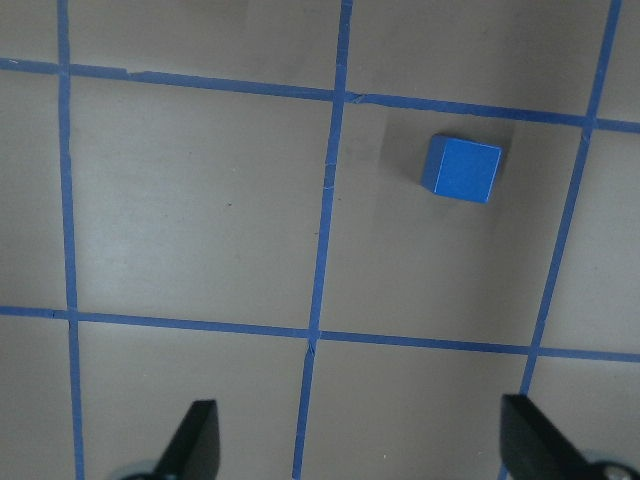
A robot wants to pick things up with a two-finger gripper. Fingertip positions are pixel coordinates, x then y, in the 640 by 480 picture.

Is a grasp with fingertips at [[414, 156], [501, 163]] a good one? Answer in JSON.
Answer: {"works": true}

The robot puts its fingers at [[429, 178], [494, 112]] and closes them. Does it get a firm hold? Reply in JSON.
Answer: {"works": false, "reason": "finger_hits_object"}

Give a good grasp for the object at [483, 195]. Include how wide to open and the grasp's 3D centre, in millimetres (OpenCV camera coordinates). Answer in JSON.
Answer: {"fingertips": [[413, 167], [495, 178]], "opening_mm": 77, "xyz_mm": [121, -61, 424]}

